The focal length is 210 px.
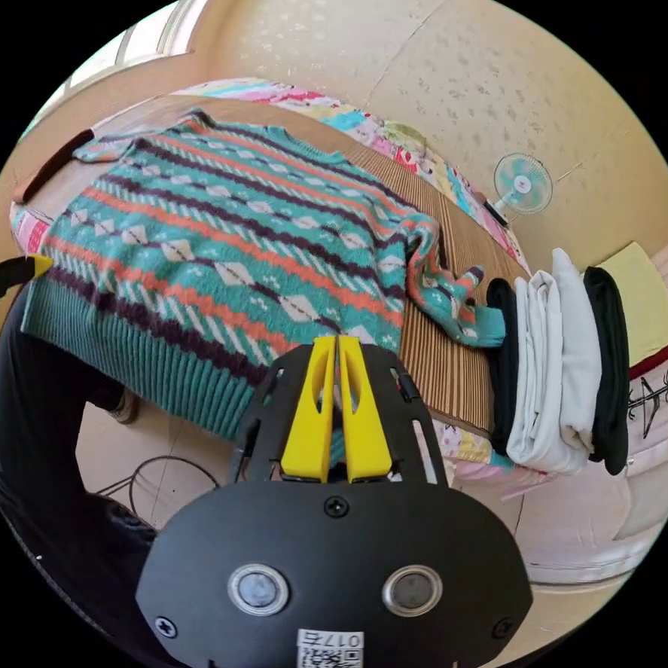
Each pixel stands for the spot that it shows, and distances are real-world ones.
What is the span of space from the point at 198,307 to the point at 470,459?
0.444 m

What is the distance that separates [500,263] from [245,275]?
921 mm

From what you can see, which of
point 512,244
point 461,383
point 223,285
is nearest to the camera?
point 223,285

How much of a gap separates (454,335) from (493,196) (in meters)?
1.591

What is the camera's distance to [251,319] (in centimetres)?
21.4

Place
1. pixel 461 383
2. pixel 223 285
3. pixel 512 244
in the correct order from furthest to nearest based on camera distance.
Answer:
pixel 512 244, pixel 461 383, pixel 223 285

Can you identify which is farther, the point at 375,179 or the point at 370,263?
the point at 375,179

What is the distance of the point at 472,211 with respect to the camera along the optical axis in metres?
0.793

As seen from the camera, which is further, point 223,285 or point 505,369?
point 505,369

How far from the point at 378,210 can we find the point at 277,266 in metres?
0.257

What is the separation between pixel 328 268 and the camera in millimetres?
271

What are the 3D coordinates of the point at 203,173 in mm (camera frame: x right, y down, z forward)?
(-224, -279, 262)

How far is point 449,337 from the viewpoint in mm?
357

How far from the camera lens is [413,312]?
0.340 meters

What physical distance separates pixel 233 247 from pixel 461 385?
1.333 ft

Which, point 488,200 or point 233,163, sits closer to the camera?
point 233,163

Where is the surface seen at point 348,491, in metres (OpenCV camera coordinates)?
(0.004, 0.041, 0.046)

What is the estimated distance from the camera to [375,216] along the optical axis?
1.173 feet

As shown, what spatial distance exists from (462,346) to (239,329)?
0.383 metres

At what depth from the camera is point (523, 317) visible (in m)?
0.350

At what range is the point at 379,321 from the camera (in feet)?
0.853

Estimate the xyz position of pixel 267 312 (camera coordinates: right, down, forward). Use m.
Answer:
(-0.072, -0.024, 0.224)

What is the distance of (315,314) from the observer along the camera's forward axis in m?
0.241
